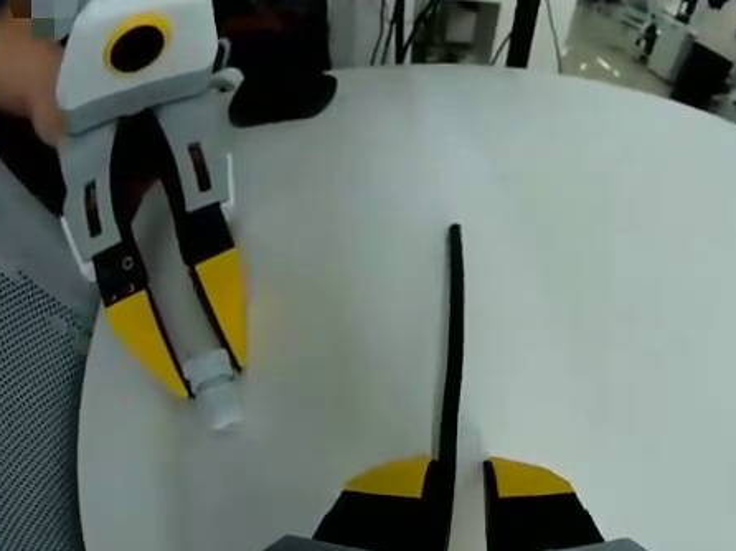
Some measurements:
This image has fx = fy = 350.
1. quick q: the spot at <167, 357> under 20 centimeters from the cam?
Yes.
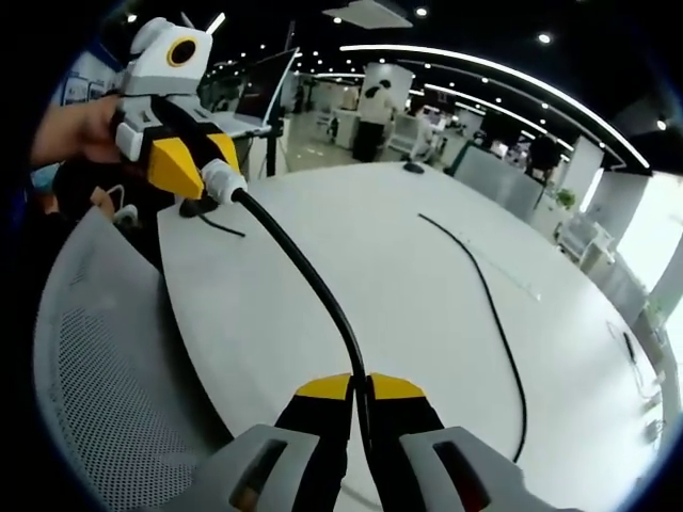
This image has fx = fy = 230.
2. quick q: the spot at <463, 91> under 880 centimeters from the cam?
Yes.
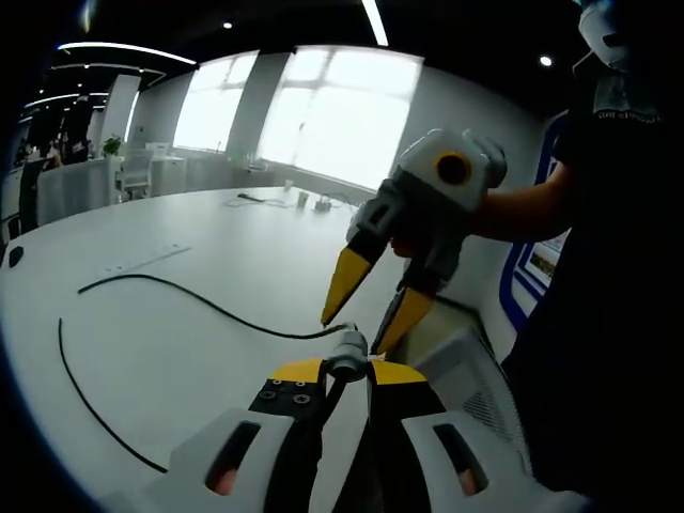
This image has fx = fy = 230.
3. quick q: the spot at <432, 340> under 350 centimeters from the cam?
Yes.
